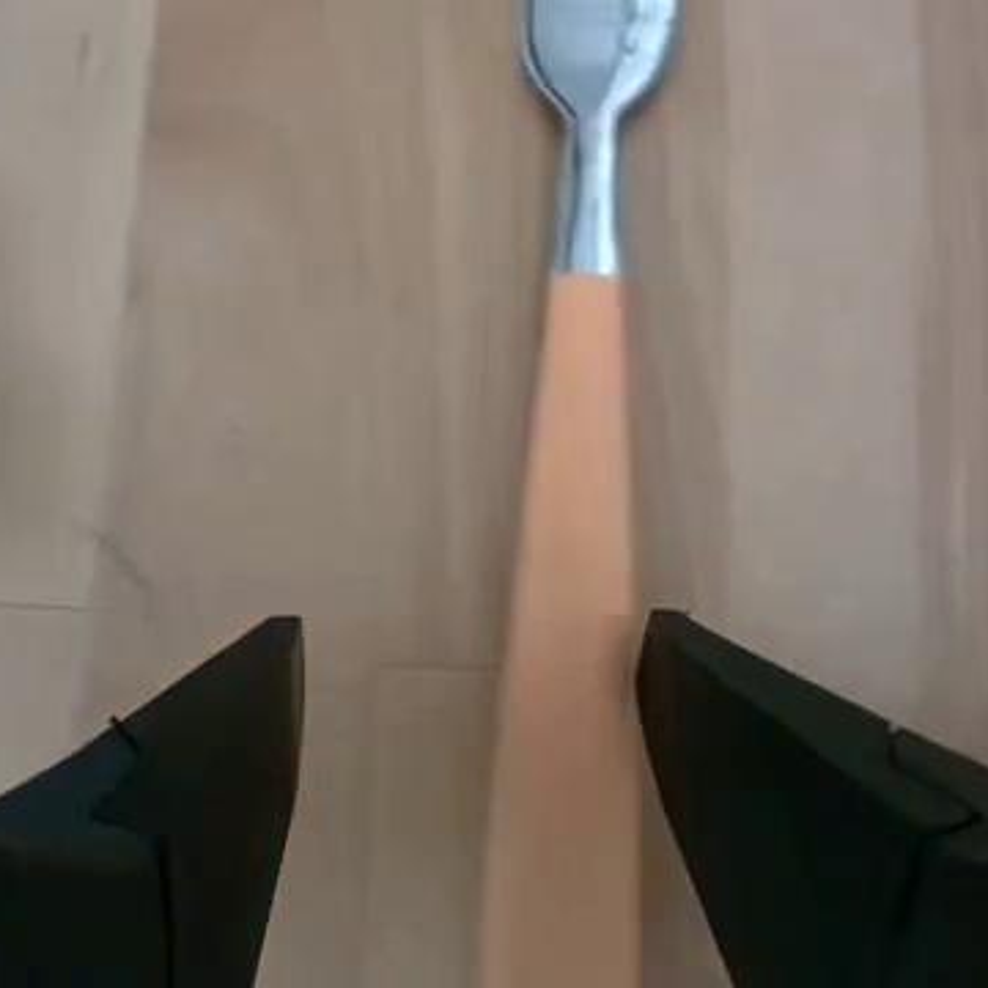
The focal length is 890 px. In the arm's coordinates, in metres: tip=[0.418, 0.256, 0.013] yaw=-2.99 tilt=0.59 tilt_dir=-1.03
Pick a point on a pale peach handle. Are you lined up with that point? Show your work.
Pale peach handle: at (563, 797)
Where the gripper would land: (484, 647)
Offset right in the image ≈ 0.010 m
Offset up in the image ≈ -0.019 m
Image right, in the arm's axes = (cos(yaw), sin(yaw)) = (cos(-2.99), sin(-2.99)) = (-0.989, -0.151)
Image up, in the arm's axes = (-sin(yaw), cos(yaw)) = (0.151, -0.989)
Move = offset right · image right + offset up · image up = 0.010 · (-0.989, -0.151) + (-0.019) · (0.151, -0.989) = (-0.013, 0.017) m
New position = tip + move = (0.418, 0.256) + (-0.013, 0.017) = (0.405, 0.273) m
Length of the move = √((-0.013)² + 0.017²) = 0.021 m
Lined up (within 0.02 m)? 0.021 ≥ 0.02, so no
